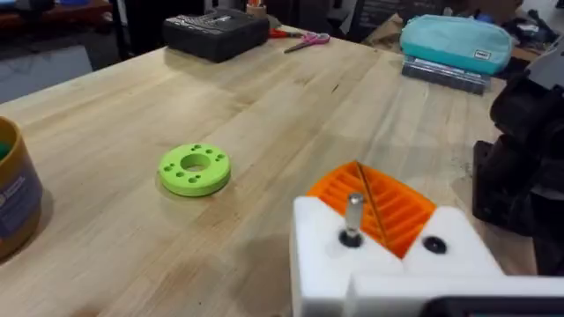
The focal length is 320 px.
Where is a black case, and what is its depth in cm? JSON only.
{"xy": [216, 35], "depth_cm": 69.1}
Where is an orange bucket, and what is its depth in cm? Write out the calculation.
Position in the image: (20, 184)
Endpoints: (21, 133), (21, 245)
Span in the image = 245 - 133 = 112 px
Actual span: about 10.7 cm
Depth = focal length * actual span / span in the image = 320 * 10.7 / 112 = 30.6 cm
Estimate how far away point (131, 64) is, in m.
0.670
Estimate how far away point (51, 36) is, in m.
1.311
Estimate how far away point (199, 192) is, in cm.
38.2
